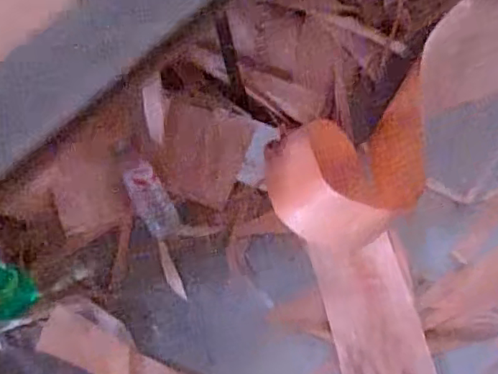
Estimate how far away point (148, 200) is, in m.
1.176
